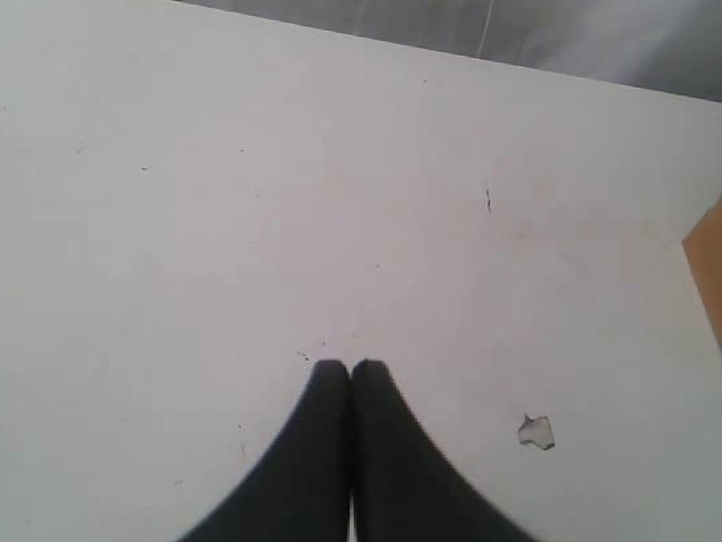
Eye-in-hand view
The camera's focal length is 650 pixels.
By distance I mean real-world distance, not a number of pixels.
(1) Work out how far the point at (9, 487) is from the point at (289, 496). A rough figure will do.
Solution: Approximately 29cm.
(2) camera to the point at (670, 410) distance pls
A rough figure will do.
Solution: Around 40cm.
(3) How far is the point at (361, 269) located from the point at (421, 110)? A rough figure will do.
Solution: Best guess: 24cm.
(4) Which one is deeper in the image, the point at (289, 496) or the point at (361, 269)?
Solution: The point at (361, 269) is deeper.
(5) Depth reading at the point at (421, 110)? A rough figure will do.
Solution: Close to 62cm.
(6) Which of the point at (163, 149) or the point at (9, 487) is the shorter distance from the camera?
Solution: The point at (9, 487) is nearer.
